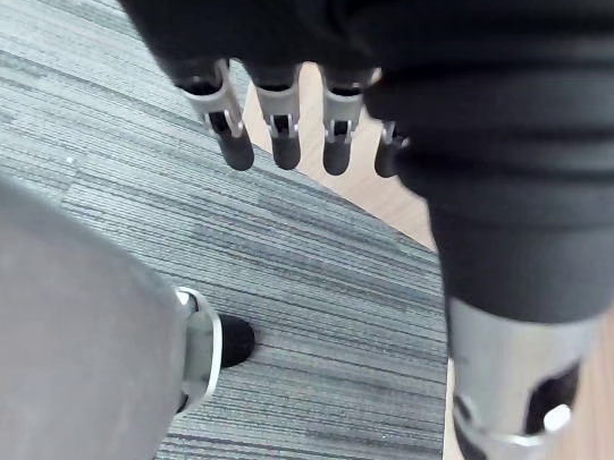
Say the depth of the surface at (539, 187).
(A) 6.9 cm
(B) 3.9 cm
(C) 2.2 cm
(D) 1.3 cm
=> B
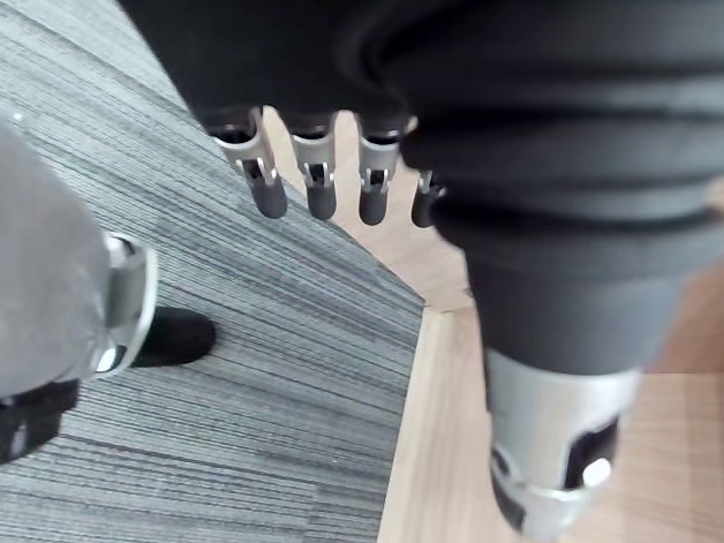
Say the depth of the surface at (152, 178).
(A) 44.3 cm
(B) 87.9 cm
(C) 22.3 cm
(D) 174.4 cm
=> A
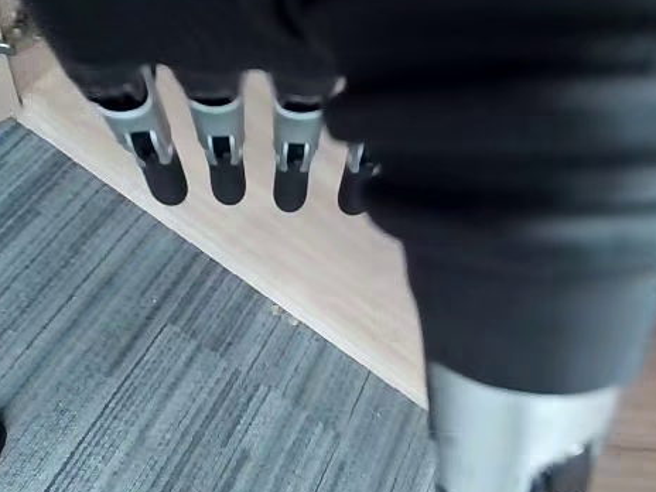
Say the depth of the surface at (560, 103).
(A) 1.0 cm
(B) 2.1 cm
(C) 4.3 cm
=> C
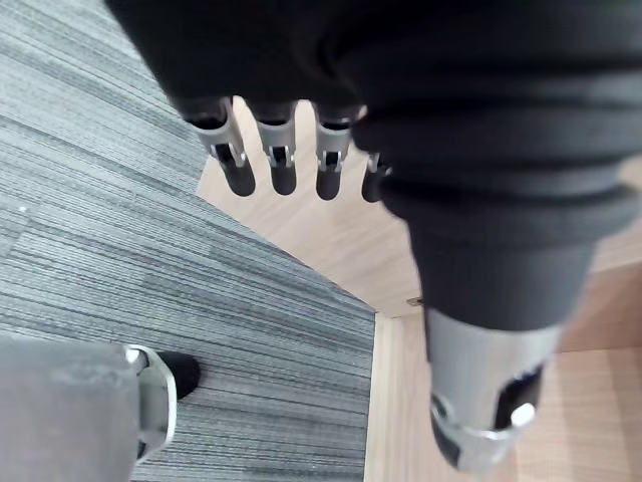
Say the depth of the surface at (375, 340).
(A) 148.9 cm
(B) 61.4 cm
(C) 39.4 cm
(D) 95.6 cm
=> B
